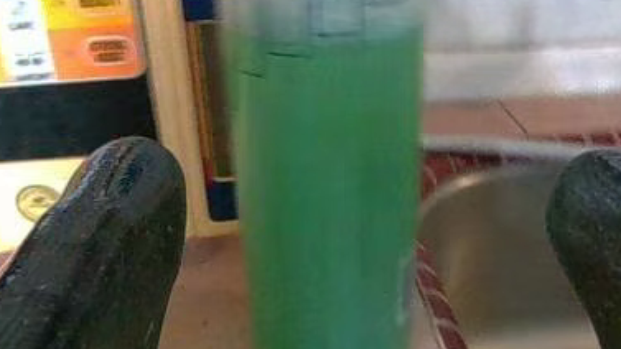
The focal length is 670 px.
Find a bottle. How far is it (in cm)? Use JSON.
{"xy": [326, 152], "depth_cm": 18.6}
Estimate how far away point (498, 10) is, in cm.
45.3
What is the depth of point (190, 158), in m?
0.267
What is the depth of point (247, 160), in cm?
20.2
